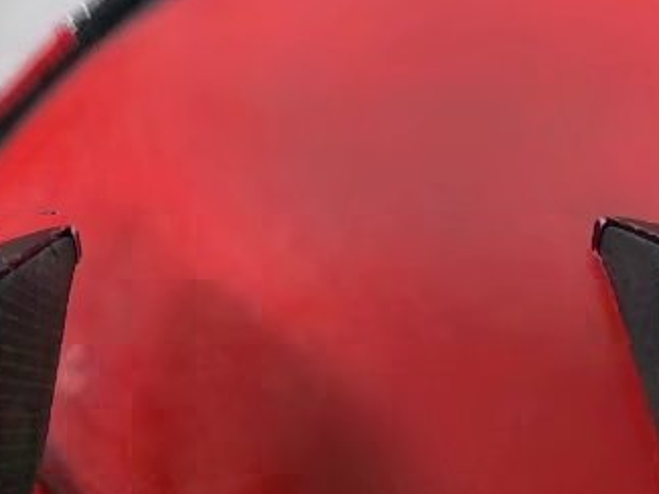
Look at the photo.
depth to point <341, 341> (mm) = 103
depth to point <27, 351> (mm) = 83
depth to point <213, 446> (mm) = 103
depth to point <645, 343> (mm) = 92
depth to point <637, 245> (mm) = 94
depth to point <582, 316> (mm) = 97
